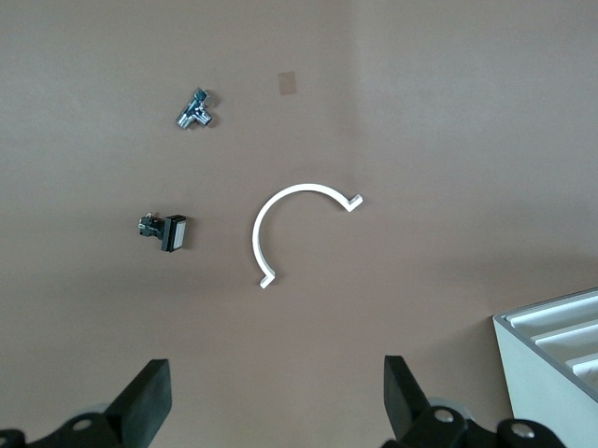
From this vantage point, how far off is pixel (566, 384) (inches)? Approximately 16.6in.
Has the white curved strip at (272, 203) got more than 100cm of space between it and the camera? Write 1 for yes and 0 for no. 0
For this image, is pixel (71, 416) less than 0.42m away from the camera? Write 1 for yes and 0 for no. 0
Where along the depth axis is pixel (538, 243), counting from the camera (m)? I'd estimate 0.559m.
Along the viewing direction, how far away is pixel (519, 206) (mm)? Pixel (519, 206) sits about 547mm away.
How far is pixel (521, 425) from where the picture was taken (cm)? Depth: 9.6cm.
